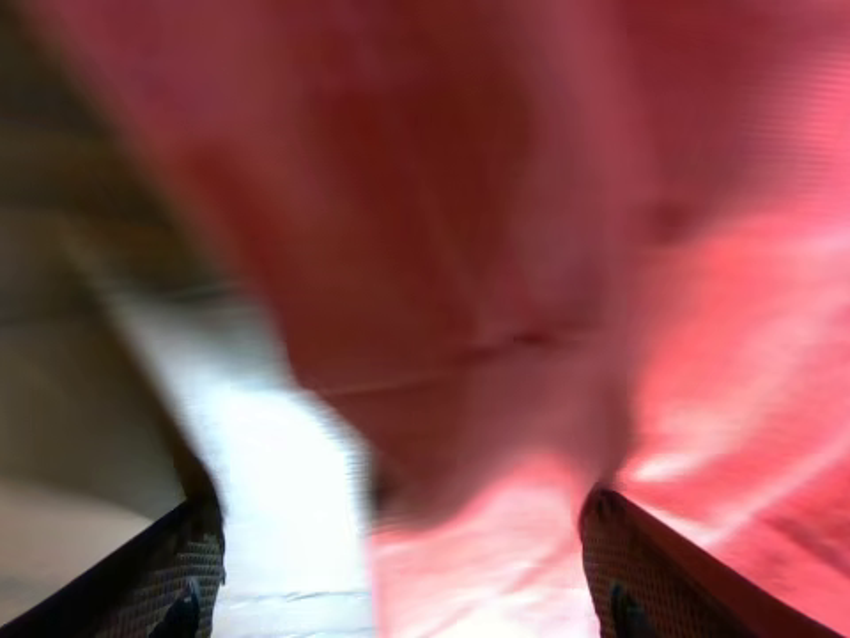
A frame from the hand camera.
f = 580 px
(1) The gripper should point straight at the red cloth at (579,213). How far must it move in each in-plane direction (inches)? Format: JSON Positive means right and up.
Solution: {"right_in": 1, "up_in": 2}
